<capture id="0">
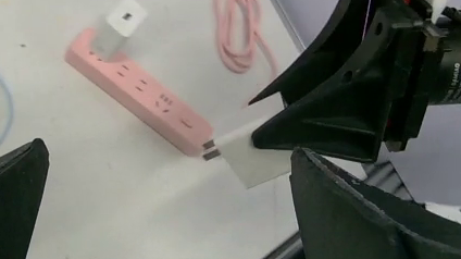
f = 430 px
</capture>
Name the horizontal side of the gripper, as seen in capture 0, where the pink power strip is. left
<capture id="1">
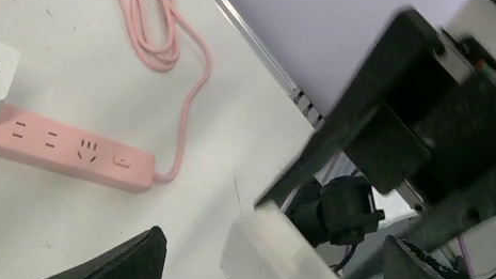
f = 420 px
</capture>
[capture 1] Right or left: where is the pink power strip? left
